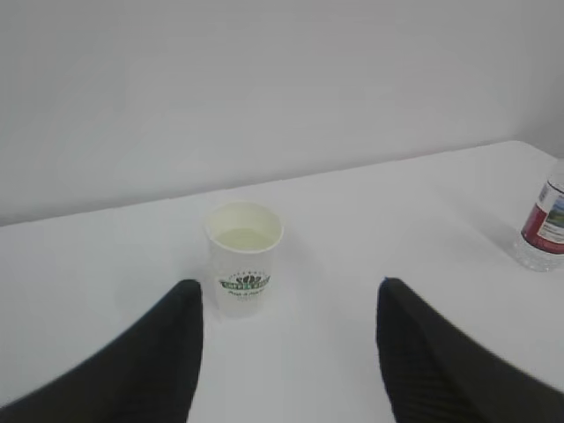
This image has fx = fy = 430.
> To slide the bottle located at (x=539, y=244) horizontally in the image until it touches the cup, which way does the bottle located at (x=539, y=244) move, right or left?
Left.
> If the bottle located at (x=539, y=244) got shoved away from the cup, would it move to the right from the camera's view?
Yes.
